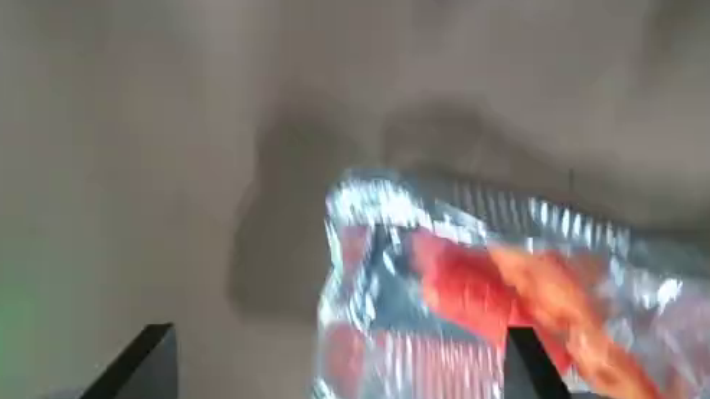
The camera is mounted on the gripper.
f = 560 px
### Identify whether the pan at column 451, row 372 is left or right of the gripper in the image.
Right.

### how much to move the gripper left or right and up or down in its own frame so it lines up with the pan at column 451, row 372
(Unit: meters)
0.049m right, 0.089m down.

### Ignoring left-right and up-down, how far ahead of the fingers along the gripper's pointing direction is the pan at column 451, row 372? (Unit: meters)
About 0.142m.

